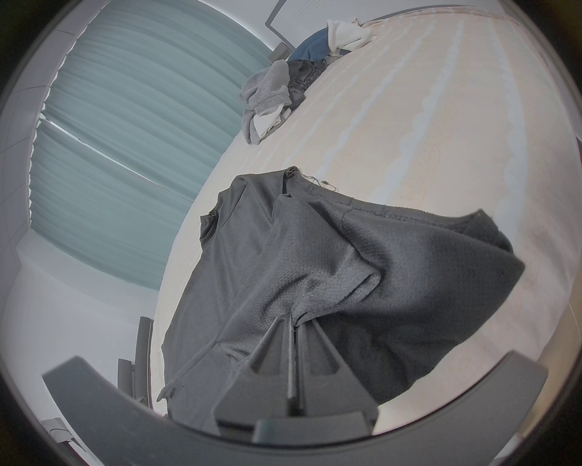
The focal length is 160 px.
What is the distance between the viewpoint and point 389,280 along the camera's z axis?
7.3cm

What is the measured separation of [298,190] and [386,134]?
0.333 ft

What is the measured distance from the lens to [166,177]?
1.263 m

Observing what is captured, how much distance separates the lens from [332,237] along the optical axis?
9.4cm

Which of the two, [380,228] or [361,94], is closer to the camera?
[380,228]

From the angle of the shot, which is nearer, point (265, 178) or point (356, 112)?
point (356, 112)

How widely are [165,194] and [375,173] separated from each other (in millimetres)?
1881

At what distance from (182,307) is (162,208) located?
165.8 cm

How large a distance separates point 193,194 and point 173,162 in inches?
15.41

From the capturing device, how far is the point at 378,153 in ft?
0.362

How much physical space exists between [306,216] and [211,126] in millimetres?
1649

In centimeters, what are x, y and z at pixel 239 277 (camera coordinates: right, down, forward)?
(-6.0, 5.2, 17.7)

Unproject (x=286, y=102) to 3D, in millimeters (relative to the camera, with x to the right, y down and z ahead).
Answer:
(-9, -287, 283)

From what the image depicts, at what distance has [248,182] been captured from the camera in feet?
0.806

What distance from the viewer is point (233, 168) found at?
468 millimetres

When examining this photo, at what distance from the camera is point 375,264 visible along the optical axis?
0.258 ft

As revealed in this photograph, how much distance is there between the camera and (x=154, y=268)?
171.6 cm

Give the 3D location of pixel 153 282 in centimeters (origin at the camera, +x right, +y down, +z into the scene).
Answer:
(-204.3, 73.5, 180.5)

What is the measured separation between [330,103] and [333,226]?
23.3cm

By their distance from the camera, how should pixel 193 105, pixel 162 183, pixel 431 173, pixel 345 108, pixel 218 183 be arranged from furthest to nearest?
pixel 162 183 > pixel 193 105 > pixel 218 183 > pixel 345 108 > pixel 431 173

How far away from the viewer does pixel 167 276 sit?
737 mm

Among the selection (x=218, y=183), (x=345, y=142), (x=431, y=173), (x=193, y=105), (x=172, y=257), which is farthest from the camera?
(x=193, y=105)

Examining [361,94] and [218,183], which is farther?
[218,183]
